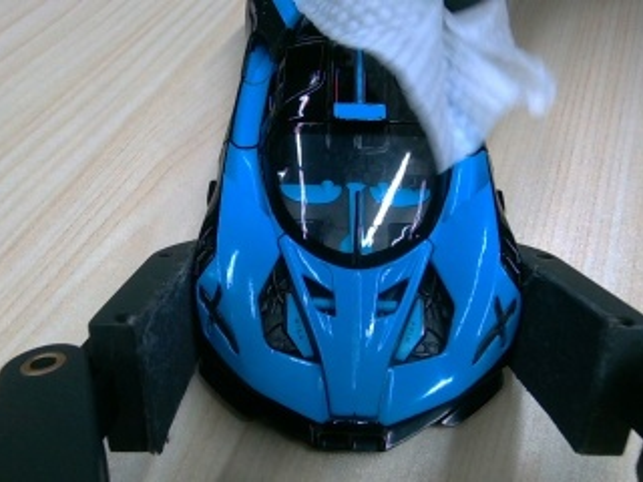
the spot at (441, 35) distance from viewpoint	0.101 metres
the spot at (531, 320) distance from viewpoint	0.080 metres
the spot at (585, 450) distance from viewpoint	0.069 metres
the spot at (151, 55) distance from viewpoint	0.161 metres
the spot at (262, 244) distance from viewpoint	0.084 metres
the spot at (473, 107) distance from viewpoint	0.100 metres
